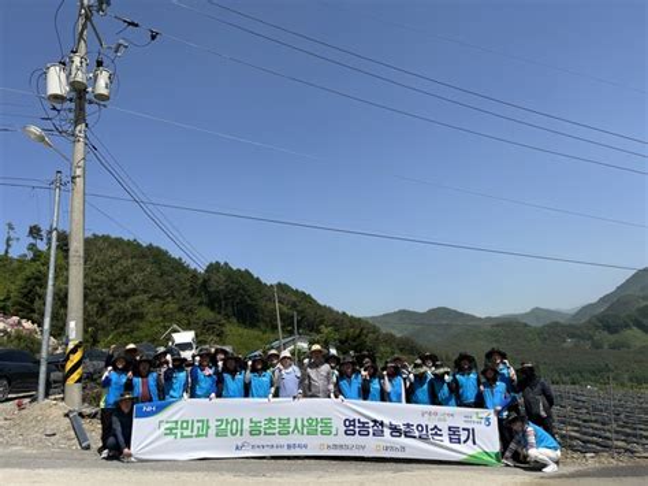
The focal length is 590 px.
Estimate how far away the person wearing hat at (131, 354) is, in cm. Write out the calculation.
Edges: (132, 342), (132, 363)
Real span ≈ 36.9 cm
Span in pixels = 363 − 342 = 21 px
Depth = focal length × real span / span in pixels = 590 × 36.9 / 21 = 1036.7 cm
